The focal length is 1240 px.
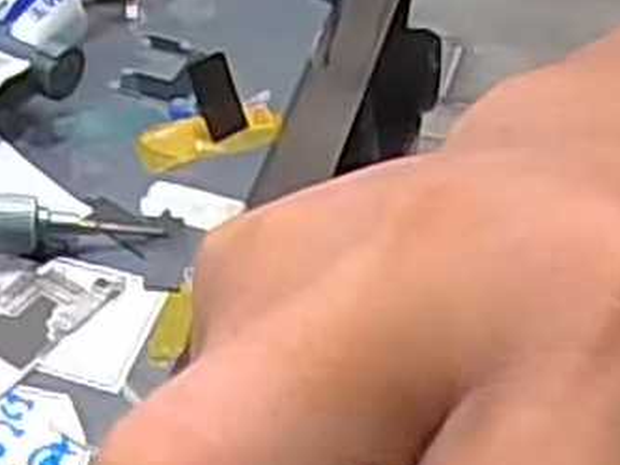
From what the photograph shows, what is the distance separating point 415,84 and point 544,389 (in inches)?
34.72

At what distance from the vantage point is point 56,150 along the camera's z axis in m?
0.366

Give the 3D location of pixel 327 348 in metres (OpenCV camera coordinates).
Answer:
(0.002, 0.013, 0.142)

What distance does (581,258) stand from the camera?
15.9 cm

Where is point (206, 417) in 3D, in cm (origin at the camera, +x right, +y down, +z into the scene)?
(-1.1, 2.0, 13.2)

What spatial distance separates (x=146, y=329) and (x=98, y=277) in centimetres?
2.4

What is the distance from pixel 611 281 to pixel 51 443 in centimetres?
16.5

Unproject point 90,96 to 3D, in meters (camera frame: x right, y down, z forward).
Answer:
(-0.068, -0.043, 0.382)

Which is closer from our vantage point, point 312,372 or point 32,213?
point 312,372

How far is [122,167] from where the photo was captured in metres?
0.360

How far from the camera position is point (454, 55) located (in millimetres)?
1732

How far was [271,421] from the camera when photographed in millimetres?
133

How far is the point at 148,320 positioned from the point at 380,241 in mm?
161

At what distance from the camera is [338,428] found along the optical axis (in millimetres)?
140

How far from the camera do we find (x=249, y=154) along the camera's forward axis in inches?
14.56

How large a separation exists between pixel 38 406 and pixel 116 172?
0.295ft

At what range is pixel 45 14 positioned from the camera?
1.242 ft

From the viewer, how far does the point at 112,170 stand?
0.359m
